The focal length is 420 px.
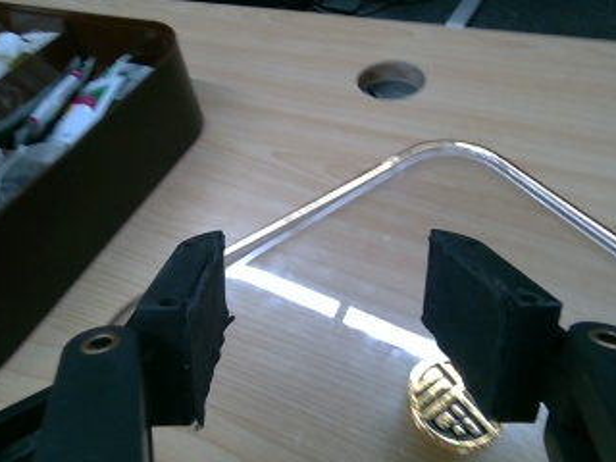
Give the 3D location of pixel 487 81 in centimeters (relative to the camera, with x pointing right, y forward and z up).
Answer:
(12.8, 30.3, 10.6)

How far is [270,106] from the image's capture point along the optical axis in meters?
0.310

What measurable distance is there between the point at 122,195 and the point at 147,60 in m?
0.110

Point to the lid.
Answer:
(420, 231)

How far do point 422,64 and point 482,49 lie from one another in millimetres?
49

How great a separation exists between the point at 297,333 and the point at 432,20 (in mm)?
1707

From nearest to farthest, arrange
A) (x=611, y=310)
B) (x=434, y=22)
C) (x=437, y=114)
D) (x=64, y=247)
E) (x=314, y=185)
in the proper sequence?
(x=611, y=310)
(x=64, y=247)
(x=314, y=185)
(x=437, y=114)
(x=434, y=22)

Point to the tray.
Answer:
(76,222)

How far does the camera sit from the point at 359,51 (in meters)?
0.344

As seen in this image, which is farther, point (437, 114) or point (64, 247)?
point (437, 114)

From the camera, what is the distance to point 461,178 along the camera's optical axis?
0.250m

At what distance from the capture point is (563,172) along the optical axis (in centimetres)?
24.6

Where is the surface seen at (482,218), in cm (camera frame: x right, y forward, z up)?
(9.4, 23.1, 0.7)

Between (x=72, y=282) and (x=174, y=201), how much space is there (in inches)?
2.95

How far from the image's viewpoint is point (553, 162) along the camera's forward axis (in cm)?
25.0

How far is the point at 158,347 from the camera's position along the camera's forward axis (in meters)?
0.068

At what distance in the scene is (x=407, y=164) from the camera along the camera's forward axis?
0.261 meters

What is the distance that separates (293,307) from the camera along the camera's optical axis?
8.21 inches

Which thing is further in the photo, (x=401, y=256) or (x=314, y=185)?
(x=314, y=185)
